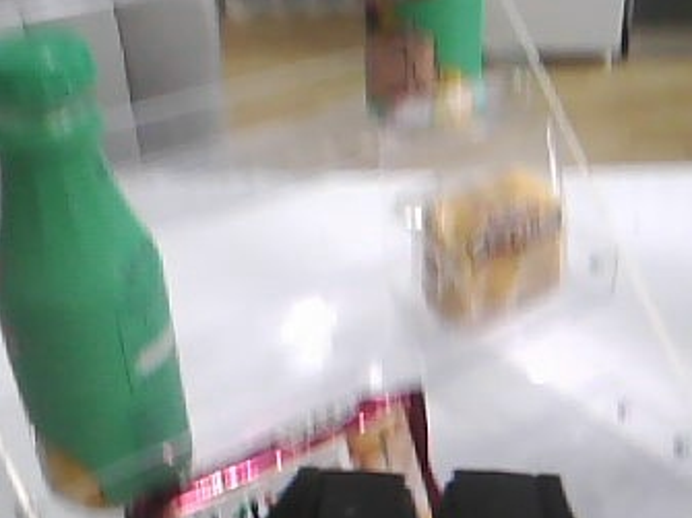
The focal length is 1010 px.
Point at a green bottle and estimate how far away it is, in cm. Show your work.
Pixel: (81, 302)
Edges: (10, 35), (135, 495)
Span in the image = √((135 − 10)² + (495 − 35)²) = 477 px
True span ≈ 19.2 cm
Depth = focal length × true span ÷ span in the image = 1010 × 19.2 ÷ 477 = 40.7 cm
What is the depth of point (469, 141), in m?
0.575
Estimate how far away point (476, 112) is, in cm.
56.7
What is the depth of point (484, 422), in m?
0.653
